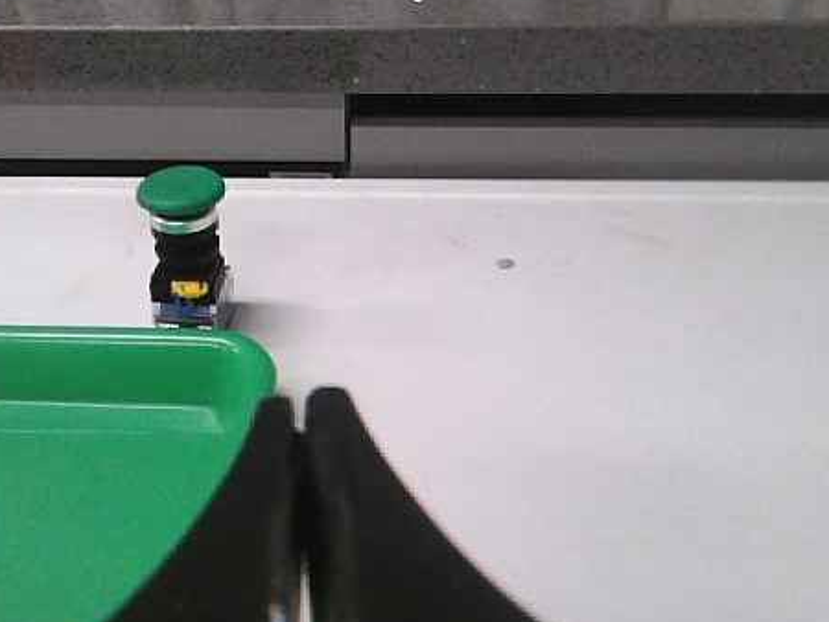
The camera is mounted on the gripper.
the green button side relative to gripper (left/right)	left
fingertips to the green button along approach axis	26.5 centimeters
